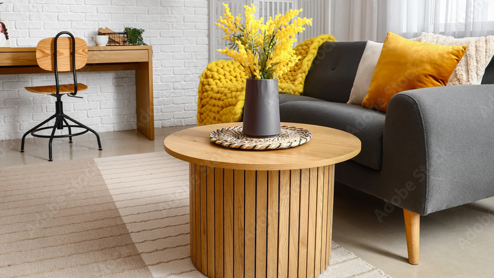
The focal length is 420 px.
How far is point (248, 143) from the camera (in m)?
1.380
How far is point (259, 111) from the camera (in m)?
1.407
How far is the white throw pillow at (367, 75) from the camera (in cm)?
229.9
